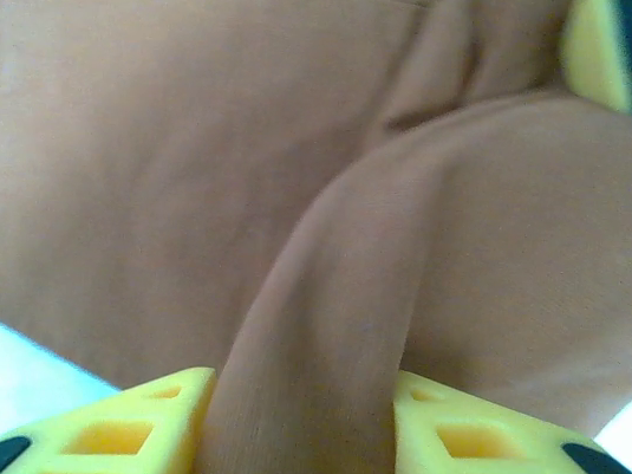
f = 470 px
Between the point at x=90, y=207 and the long pants at x=324, y=326, the object deeper in the scene is the point at x=90, y=207.
From where the picture was taken, the point at x=19, y=170 is about 22.8 cm away.
Of the point at x=60, y=85 and the point at x=489, y=305, the one sitting further away is the point at x=60, y=85.
The point at x=536, y=370 is at a depth of 12.0 cm.
Relative to the camera, the point at x=252, y=69 sits at a depth of 19.1 cm.
The range from the camera to the point at x=395, y=17 is 17.2 cm.
